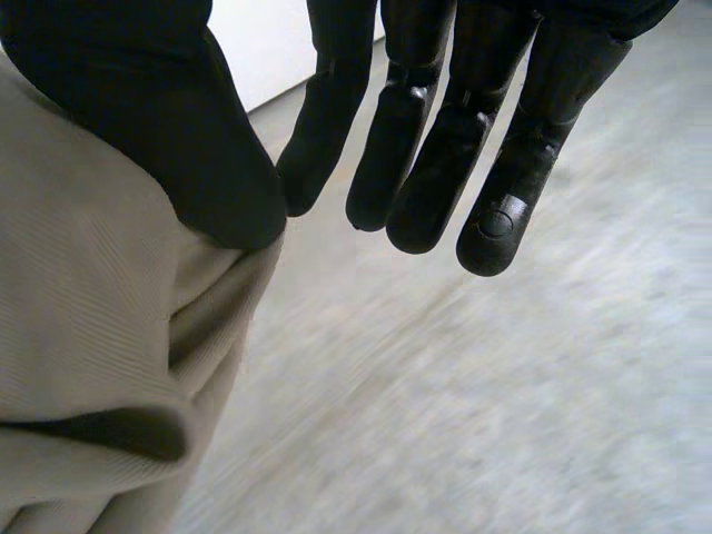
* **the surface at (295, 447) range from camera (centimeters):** 57.3
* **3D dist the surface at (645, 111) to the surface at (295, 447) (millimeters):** 909
